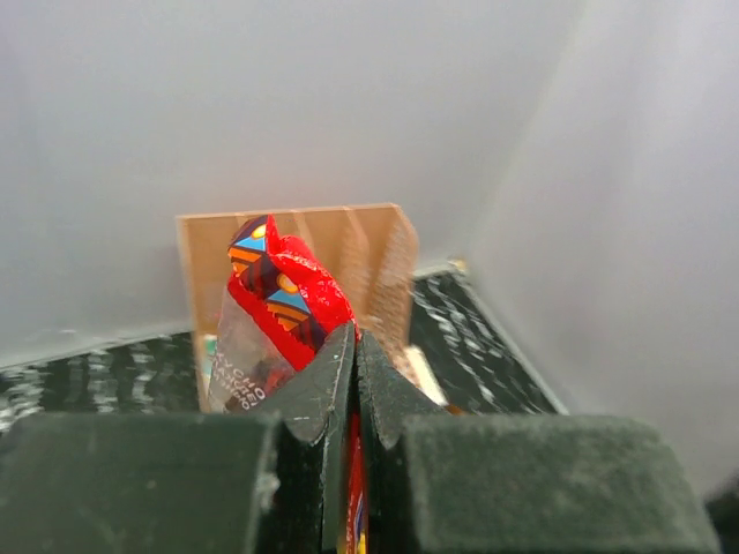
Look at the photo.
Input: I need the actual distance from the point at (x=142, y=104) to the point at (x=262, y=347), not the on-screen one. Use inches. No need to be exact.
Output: 20
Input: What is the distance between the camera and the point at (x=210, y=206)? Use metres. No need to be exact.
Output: 0.69
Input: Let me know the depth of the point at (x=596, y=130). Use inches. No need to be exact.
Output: 29
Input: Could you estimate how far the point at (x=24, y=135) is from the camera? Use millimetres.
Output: 519
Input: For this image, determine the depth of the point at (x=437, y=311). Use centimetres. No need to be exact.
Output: 95
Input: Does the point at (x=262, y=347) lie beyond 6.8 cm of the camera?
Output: yes
